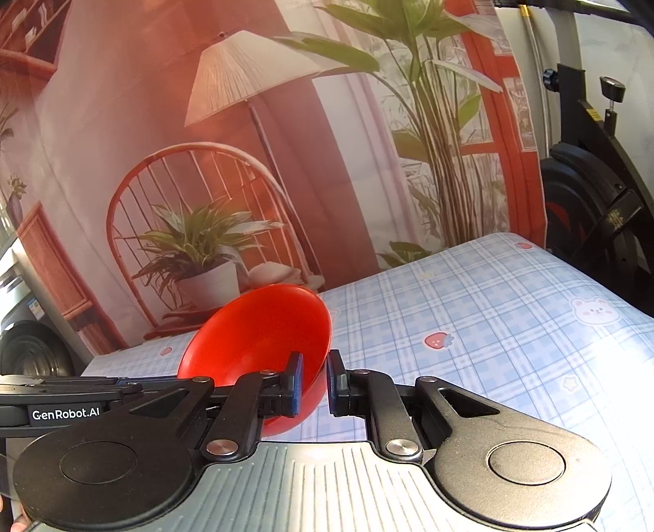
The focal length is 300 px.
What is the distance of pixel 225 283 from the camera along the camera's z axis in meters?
0.594

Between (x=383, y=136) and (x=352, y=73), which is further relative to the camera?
(x=383, y=136)

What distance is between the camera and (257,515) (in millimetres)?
39

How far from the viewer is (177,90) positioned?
40.4 cm

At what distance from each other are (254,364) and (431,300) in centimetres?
24.5

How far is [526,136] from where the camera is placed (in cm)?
42.3

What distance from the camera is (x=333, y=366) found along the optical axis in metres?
0.116

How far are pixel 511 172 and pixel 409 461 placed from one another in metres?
0.587

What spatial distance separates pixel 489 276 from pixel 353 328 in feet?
0.615

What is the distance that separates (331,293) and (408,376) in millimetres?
219

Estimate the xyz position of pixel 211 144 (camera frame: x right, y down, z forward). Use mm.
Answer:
(-175, -241, 458)

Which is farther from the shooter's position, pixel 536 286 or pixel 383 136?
pixel 383 136

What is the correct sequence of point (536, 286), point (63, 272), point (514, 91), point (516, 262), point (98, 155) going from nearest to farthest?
point (536, 286) → point (516, 262) → point (514, 91) → point (98, 155) → point (63, 272)

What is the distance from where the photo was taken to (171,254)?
0.563 m

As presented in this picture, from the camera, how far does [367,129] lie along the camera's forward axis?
45.1cm

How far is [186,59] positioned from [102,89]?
0.189m

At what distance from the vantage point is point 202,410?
77mm

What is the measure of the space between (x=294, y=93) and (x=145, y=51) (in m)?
0.297

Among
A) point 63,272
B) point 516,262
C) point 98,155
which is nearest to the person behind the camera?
point 516,262

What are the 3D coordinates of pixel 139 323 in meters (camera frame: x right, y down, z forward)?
(-0.432, 0.092, 0.660)

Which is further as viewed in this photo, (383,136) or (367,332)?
(383,136)

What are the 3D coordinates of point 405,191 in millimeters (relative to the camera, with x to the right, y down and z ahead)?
(159, -166, 503)

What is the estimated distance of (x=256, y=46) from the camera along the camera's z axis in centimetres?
37.2
